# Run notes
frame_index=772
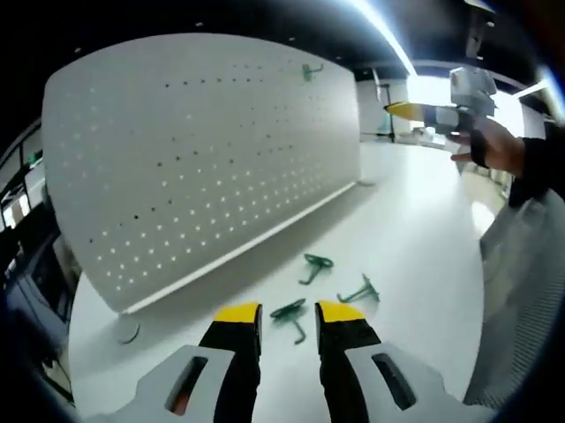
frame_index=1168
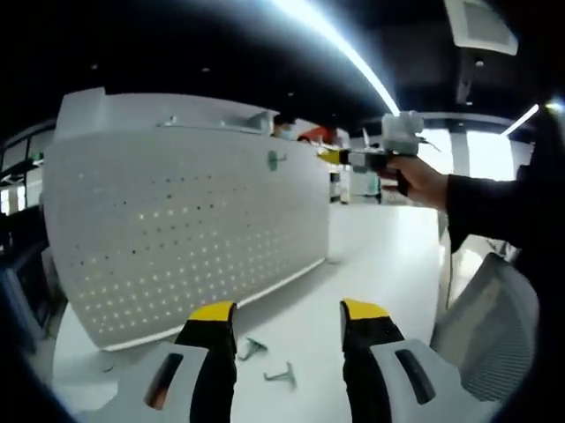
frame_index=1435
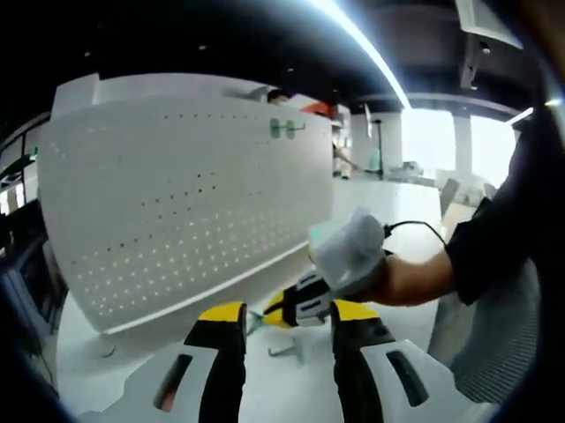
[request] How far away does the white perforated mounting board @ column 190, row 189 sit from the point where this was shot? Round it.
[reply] 28 cm
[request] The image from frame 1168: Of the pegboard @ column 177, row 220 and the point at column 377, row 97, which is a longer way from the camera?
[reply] the point at column 377, row 97
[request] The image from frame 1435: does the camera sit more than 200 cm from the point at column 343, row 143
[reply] yes
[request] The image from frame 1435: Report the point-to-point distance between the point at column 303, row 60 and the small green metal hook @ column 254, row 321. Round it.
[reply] 362 cm
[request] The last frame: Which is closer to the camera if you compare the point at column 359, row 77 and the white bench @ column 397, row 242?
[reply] the white bench @ column 397, row 242
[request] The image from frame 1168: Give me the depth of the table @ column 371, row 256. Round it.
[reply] 61 cm
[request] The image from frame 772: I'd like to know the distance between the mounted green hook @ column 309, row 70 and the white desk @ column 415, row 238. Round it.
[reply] 40 cm
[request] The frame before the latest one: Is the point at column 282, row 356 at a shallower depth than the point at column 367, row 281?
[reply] yes
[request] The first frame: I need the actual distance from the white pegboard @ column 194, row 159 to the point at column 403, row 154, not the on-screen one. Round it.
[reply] 127 cm
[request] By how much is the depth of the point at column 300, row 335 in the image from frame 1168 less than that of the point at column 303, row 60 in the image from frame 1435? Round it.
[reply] 215 cm
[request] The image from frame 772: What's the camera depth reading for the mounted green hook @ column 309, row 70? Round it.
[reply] 31 cm
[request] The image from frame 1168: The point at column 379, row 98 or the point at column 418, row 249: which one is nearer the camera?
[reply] the point at column 418, row 249
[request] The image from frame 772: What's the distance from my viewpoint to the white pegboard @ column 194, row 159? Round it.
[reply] 22 cm
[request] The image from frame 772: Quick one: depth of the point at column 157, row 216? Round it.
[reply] 20 cm
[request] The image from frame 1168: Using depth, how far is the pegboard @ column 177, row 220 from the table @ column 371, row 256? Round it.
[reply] 60 cm
